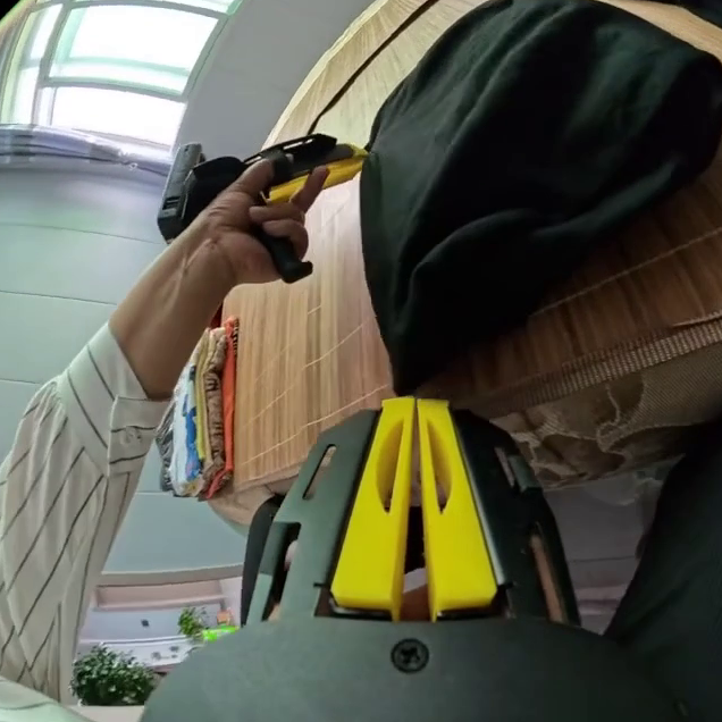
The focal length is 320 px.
Not the pixel distance, the real one: how far is the point at [537, 347] from the point at [623, 212] in centimetres? Digits only.
=> 9.1
I want the one farther from the camera, the point at [532, 450] or the point at [623, 212].
=> point at [532, 450]
Does the camera see the point at [461, 386] at a greater distance than the point at [251, 472]? (Y/N)
=> N
Depth estimate for the point at [537, 347], please. (Unit: centimetres) Digits only.
=> 16.9
Find the depth of the point at [291, 428]. (Unit: centimetres) Digits only.
=> 45.3
Please give distance of the point at [532, 450] from the point at [251, 472]. (Unit: centimetres) Digits only.
=> 55.6
Give me the depth of the point at [578, 339]. (Unit: centimetres) Digits only.
=> 14.9
Using depth, how far is the point at [291, 428] from the point at [578, 339] in centimetres? Digits only.
=> 39.2
